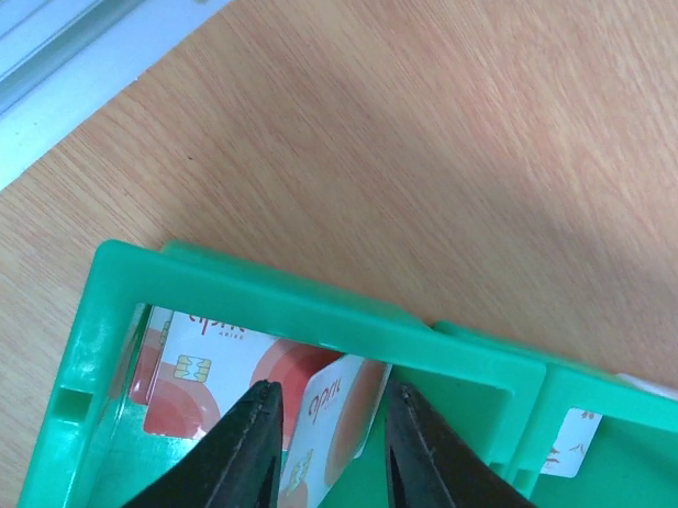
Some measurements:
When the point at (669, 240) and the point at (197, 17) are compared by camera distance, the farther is the point at (669, 240).
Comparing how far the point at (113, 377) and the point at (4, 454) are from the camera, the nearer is the point at (113, 377).
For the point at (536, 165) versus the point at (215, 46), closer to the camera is the point at (215, 46).
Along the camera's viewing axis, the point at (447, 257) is one hundred ninety-seven millimetres out.
